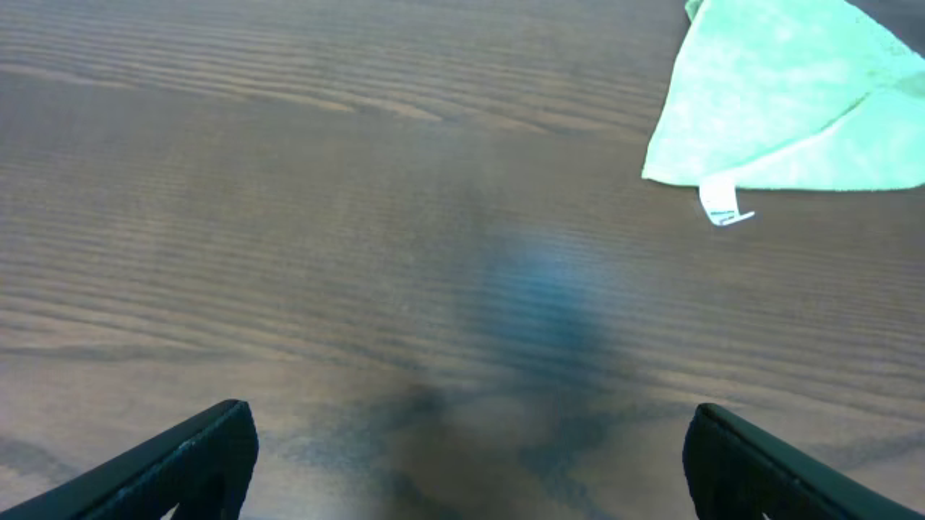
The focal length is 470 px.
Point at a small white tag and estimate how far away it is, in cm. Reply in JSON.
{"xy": [717, 187], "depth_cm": 30.8}
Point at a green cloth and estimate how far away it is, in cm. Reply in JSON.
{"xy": [795, 110], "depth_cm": 35.0}
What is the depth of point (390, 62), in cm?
35.7
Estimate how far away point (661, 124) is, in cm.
33.7
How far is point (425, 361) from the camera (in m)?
0.23
